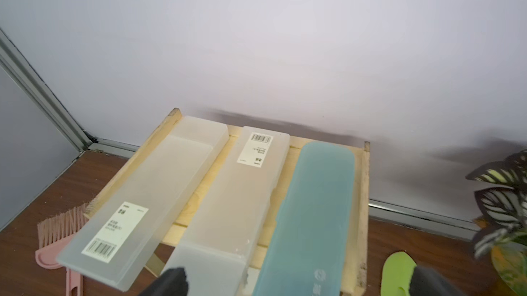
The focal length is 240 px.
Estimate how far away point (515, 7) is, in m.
0.264
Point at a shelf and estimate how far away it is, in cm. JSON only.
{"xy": [363, 189], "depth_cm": 31.3}
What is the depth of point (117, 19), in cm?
39.4
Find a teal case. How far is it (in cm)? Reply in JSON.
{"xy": [306, 227], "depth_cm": 27.3}
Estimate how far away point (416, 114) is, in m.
0.374
